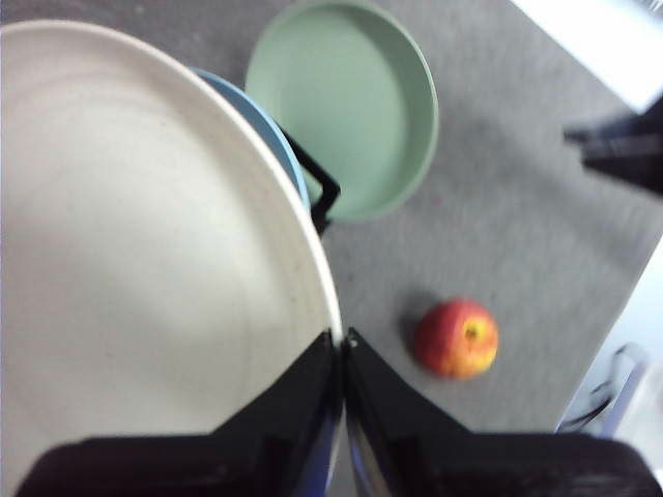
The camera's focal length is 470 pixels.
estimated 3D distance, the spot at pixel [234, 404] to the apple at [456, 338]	29.0cm
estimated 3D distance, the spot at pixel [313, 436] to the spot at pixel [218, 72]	52.7cm
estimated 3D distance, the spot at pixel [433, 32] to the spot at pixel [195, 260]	66.0cm
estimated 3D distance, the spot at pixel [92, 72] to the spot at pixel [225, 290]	8.2cm
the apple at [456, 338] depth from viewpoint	41.7cm
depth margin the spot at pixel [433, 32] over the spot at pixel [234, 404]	53.9cm
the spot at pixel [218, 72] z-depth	54.2cm
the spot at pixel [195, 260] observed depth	16.1cm
